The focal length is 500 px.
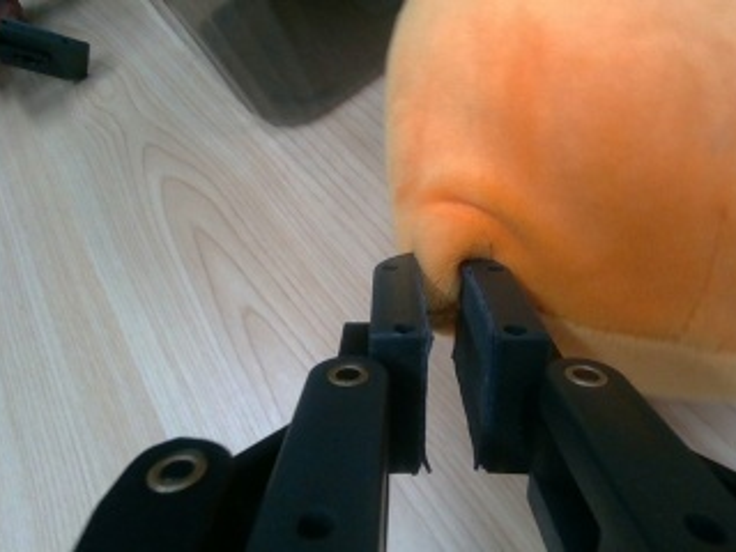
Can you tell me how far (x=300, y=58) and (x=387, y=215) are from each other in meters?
0.068

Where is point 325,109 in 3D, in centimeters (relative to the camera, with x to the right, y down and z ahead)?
(-1.9, -7.5, 22.6)

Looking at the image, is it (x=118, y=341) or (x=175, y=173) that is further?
(x=175, y=173)

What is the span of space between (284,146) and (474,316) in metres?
0.161

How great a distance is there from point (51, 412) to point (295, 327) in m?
0.102

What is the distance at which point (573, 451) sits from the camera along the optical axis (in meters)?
0.060

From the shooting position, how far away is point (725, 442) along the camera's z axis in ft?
0.382

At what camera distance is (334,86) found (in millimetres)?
213

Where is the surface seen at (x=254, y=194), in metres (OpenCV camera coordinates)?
(-0.049, -0.035, 0.217)

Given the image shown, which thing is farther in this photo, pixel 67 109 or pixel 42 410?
pixel 67 109

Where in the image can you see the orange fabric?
(638, 173)

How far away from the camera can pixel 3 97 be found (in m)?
0.311

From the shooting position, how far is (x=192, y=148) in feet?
0.793

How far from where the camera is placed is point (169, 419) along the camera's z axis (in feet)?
0.589

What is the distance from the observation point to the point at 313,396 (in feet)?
0.221

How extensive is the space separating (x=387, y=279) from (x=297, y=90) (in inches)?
5.28

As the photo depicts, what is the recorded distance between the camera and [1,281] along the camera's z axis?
0.778 feet

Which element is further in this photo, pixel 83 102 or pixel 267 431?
pixel 83 102
